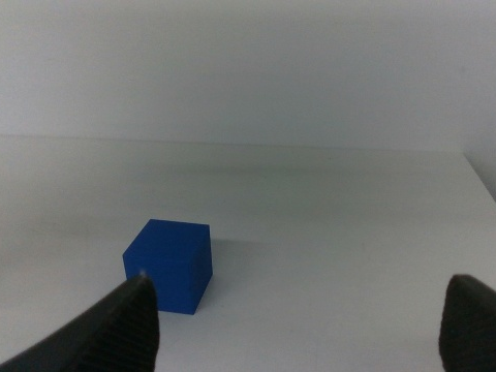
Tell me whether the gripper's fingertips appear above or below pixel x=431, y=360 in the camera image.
In the camera image, the gripper's fingertips are above pixel x=431, y=360.
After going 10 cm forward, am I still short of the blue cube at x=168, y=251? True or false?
True.
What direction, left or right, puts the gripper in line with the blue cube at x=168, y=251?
Left for the blue cube at x=168, y=251.
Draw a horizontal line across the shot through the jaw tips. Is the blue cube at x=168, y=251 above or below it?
In the shot, the blue cube at x=168, y=251 is above the jaw tips.
